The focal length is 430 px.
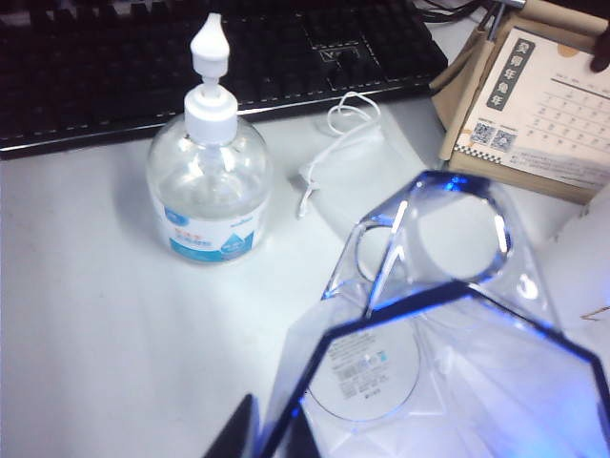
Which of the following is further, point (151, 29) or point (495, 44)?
point (151, 29)

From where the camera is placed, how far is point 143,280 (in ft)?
1.05

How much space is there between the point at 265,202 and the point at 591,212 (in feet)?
0.76

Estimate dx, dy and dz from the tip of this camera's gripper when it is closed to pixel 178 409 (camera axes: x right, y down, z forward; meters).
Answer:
(-0.077, 0.077, 0.184)

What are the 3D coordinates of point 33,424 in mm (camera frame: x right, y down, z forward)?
(-168, 116, 259)

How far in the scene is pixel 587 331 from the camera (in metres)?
0.36

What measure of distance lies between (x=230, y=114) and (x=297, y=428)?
205 millimetres

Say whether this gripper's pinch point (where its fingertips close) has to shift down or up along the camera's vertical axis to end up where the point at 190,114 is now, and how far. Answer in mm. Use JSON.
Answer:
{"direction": "up", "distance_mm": 105}

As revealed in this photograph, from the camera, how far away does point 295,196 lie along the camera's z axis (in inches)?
15.24

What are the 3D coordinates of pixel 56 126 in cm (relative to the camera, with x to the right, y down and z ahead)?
(-20.6, -8.3, 35.0)

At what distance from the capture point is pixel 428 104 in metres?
0.49

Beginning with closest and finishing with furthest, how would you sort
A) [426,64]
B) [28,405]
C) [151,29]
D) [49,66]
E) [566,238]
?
[28,405], [566,238], [49,66], [151,29], [426,64]

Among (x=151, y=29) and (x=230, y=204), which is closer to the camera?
(x=230, y=204)

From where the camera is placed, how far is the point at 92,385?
0.909 feet

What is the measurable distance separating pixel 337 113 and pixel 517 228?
21.0 centimetres

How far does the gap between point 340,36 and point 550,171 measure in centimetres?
25.1

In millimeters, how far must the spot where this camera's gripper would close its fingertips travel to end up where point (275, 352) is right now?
221

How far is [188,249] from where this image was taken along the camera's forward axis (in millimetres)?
315

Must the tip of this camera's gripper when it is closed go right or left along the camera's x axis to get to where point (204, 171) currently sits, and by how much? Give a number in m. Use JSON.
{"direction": "left", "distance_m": 0.059}

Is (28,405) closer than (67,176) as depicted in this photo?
Yes

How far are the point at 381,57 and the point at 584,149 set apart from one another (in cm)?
21.6

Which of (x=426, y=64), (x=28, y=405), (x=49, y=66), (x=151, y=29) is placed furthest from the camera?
(x=426, y=64)

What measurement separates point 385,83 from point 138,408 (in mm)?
370

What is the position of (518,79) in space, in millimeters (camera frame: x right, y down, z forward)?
(179, -131, 380)

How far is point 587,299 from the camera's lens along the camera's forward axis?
1.042ft

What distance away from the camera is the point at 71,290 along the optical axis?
0.31m

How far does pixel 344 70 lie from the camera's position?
441 millimetres
